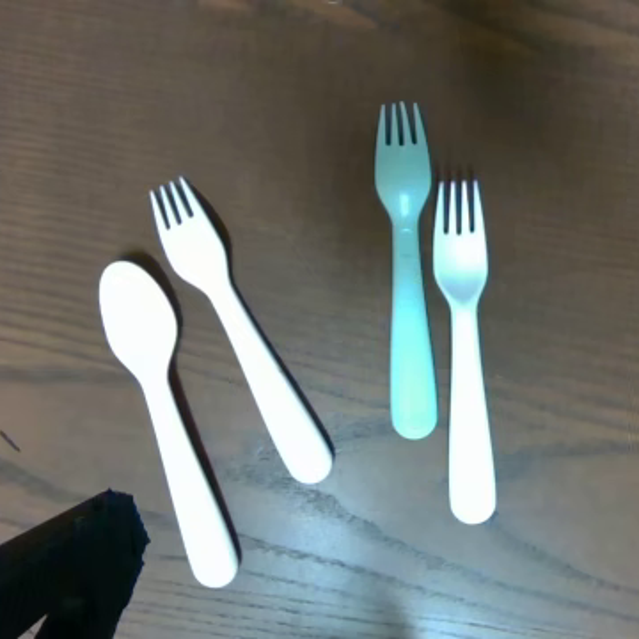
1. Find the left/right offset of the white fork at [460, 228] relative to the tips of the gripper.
right by 2.7 cm
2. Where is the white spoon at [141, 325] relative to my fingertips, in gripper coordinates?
left by 12.4 cm, then down by 4.9 cm, then forward by 17.2 cm
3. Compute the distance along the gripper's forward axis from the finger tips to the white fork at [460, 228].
~19.5 cm
